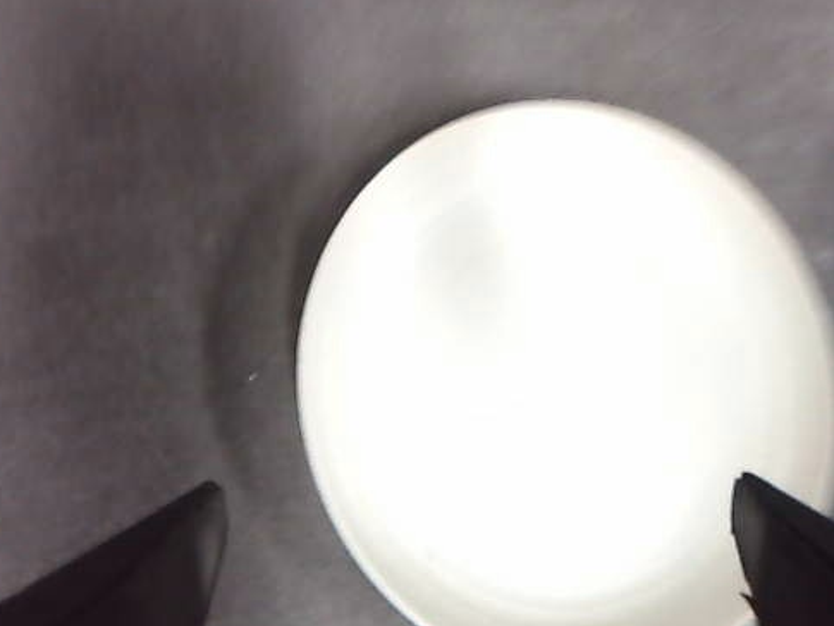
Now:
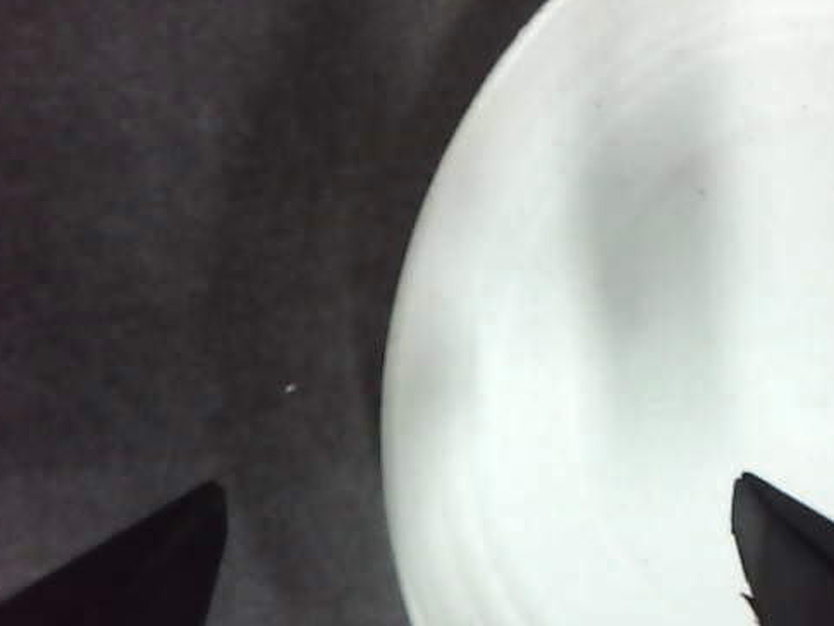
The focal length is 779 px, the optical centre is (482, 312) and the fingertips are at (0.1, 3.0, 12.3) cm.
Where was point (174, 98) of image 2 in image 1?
[193, 230]
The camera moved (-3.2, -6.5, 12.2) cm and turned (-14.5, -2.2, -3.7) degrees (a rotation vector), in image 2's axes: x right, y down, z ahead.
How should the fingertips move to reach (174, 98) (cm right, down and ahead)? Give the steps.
Match in image 1: (193, 230)
Lens distortion: small
Without the rotation = (193, 230) rotated by (14.5, 2.2, 3.7) degrees = (222, 4)
Parallax in y = 4 - 98 = -94 px
Pixels from centre = 4 - 312 = -308 px
Depth = (focal length × move down - pixels from centre × move ahead) / parallax = (779 × (-6.5) - (-308) × 12.2) / (-94) = (-5063.5 - (-3757.6)) / (-94) = -1305.9 / (-94) = 13.9 cm
Right of the camera = (x - centre x) × depth / focal length = (174 - 482) × 13.9 / 779 = -5.5 cm
Down from the camera = (y - centre y) × depth / focal length = (98 - 312) × 13.9 / 779 = -3.8 cm
Offset = (right, down, depth) - fingertips = (-5.5, -3.8, 13.9) - (0.1, 3.0, 12.3) = (-5.6, -6.8, 1.6) cm
Between the fingers? no
